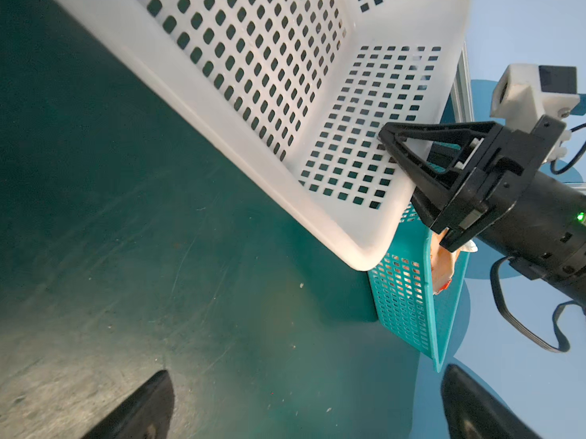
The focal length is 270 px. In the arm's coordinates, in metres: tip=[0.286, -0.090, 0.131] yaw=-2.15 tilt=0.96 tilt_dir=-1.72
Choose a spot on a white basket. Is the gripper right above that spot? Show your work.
White basket: pixel (323, 48)
Where the gripper would land: (155, 284)
Offset right in the image ≈ 0.167 m
Offset up in the image ≈ 0.182 m
Image right, in the arm's axes = (cos(yaw), sin(yaw)) = (cos(-2.15), sin(-2.15)) = (-0.547, -0.837)
Image up, in the arm's axes = (-sin(yaw), cos(yaw)) = (0.837, -0.547)
Move = offset right * image right + offset up * image up = 0.167 * (-0.547, -0.837) + 0.182 * (0.837, -0.547) = (0.061, -0.239) m
Target = tip + move = (0.286, -0.090) + (0.061, -0.239) = (0.347, -0.329) m
Distance to move = sqrt(0.061^2 + (-0.239)^2) = 0.247 m
Lined up (within 0.02 m)? 0.247 >= 0.02, so no
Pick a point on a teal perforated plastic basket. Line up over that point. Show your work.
Teal perforated plastic basket: pixel (415, 314)
Where the gripper would land: (155, 284)
Offset right in the image ≈ 0.295 m
Offset up in the image ≈ -0.113 m
Image right, in the arm's axes = (cos(yaw), sin(yaw)) = (cos(-2.15), sin(-2.15)) = (-0.547, -0.837)
Image up, in the arm's axes = (-sin(yaw), cos(yaw)) = (0.837, -0.547)
Move = offset right * image right + offset up * image up = 0.295 * (-0.547, -0.837) + (-0.113) * (0.837, -0.547) = (-0.256, -0.185) m
Target = tip + move = (0.286, -0.090) + (-0.256, -0.185) = (0.030, -0.275) m
Distance to move = sqrt((-0.256)^2 + (-0.185)^2) = 0.316 m
Lined up already (within 0.02 m)? 0.316 >= 0.02, so no
